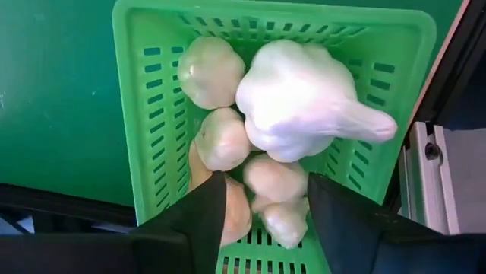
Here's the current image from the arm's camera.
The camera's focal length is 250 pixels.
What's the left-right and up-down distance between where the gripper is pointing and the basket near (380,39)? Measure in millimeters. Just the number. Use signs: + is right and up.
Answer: +45, +60
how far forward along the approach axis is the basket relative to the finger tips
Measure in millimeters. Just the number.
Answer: 11
